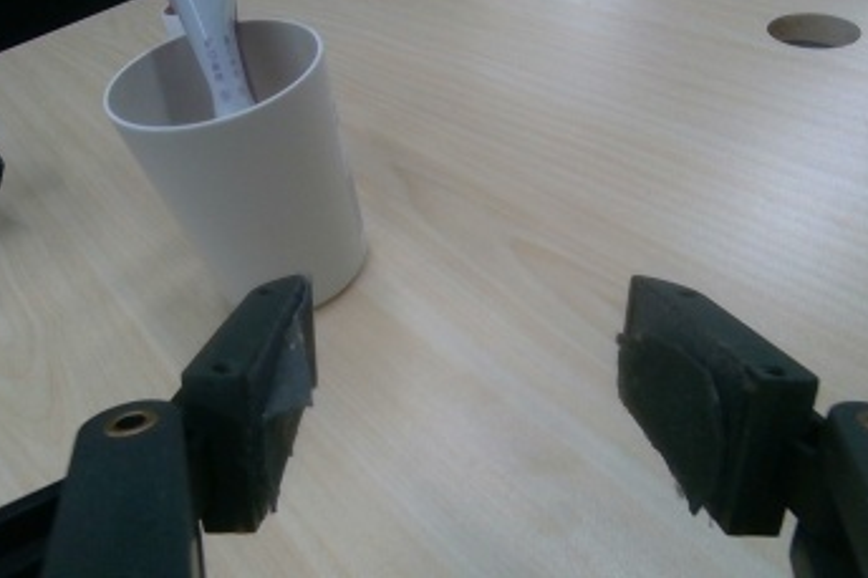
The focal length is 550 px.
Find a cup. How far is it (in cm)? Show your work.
Pixel: (246, 170)
Endpoints: (158, 189), (338, 150)
Apparent span = sqrt((338 - 158)^2 + (189 - 150)^2) = 184 px
Actual span ≈ 6.4 cm
Depth = focal length * actual span / apparent span = 550 * 6.4 / 184 = 19.1 cm
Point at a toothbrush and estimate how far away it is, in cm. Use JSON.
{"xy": [205, 26], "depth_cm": 17.9}
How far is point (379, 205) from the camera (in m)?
0.278
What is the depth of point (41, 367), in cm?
23.6
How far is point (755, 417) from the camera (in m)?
0.067
